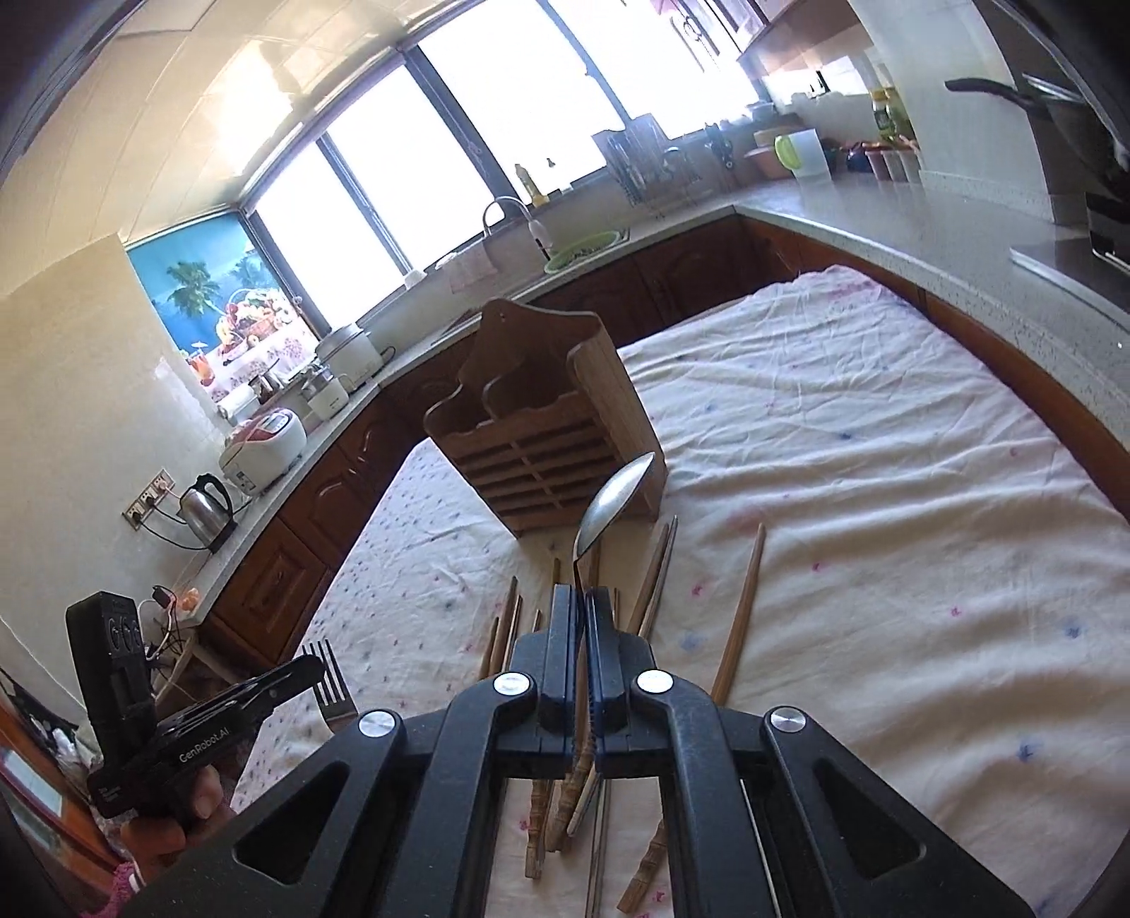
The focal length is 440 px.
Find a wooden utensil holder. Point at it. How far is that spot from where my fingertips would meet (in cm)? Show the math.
Where the fingertips would meet: at (577, 605), depth ≈ 12.9 cm
Wooden utensil holder: at (543, 416), depth ≈ 28.3 cm
Ahead = object depth − fingertip depth = 28.3 − 12.9 = 15.4 cm
Right of the fingertips ≈ -2.1 cm
Down from the fingertips ≈ -8.2 cm
Distance = √(ahead² + right² + down²) = √(15.4² + (-2.1)² + (-8.2)²) = 17.6 cm
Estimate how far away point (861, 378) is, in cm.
30.4
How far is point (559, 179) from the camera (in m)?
1.579
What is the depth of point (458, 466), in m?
0.347
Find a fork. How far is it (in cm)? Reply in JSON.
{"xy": [335, 702], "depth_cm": 20.7}
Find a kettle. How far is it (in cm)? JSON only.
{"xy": [210, 517], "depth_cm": 105.8}
